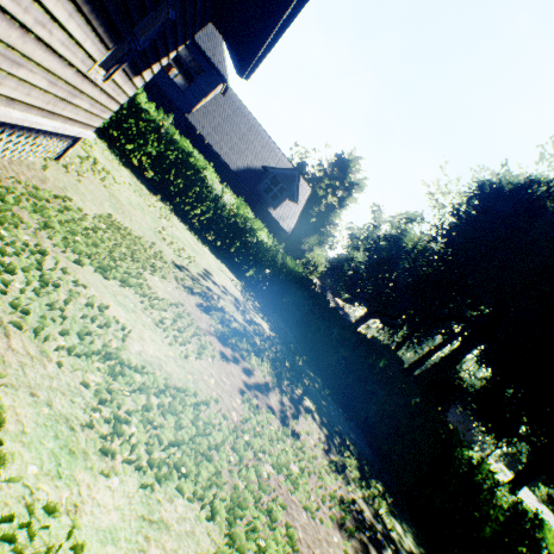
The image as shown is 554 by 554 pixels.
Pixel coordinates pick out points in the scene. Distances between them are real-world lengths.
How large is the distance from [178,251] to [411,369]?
2743 cm

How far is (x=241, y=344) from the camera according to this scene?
8.64m

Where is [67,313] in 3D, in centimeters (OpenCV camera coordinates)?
(-214, 37, 386)

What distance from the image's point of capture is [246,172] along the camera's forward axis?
26.6 meters

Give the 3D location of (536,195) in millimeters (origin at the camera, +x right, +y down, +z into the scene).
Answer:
(24675, -7777, 36402)

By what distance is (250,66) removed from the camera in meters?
7.46

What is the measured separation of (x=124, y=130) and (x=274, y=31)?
1174cm

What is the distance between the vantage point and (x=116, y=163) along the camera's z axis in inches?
513

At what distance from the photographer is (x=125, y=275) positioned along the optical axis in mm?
6089

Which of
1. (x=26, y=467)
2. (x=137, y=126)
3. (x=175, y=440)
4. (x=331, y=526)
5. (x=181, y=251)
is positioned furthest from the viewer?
(x=137, y=126)

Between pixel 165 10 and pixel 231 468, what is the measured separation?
6.67m

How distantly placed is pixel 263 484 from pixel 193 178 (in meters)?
15.6

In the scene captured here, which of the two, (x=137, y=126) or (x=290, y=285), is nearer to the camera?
(x=137, y=126)

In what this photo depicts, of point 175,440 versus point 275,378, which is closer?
point 175,440

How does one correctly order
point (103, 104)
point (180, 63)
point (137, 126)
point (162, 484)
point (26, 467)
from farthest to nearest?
point (180, 63), point (137, 126), point (103, 104), point (162, 484), point (26, 467)

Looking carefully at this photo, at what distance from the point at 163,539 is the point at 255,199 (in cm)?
2462

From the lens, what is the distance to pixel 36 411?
2766 millimetres

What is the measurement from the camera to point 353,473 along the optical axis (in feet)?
26.6

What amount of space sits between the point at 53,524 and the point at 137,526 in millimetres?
664

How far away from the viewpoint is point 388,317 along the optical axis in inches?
2816

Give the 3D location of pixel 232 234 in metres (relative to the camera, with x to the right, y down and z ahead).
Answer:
(-2.06, -2.01, 17.51)

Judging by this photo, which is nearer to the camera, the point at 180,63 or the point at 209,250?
the point at 209,250

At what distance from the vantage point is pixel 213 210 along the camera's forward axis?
662 inches
